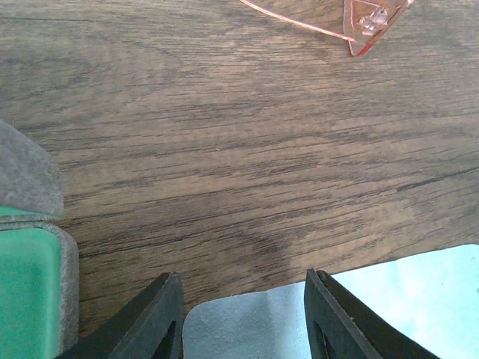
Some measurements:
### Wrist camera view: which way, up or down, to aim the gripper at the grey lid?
Up.

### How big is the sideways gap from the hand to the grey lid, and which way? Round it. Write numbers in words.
Four centimetres left.

